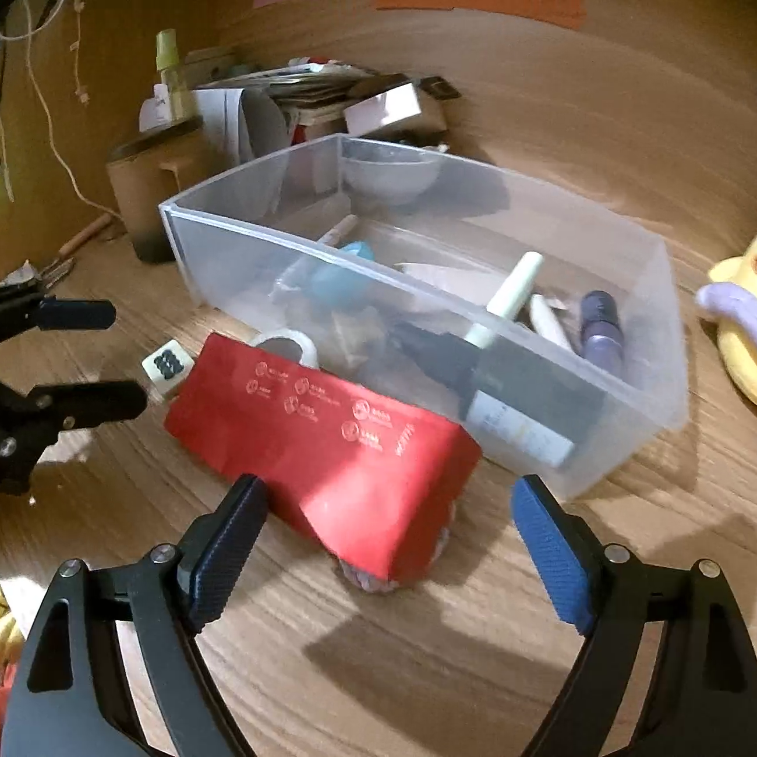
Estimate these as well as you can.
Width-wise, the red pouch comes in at 53 mm.
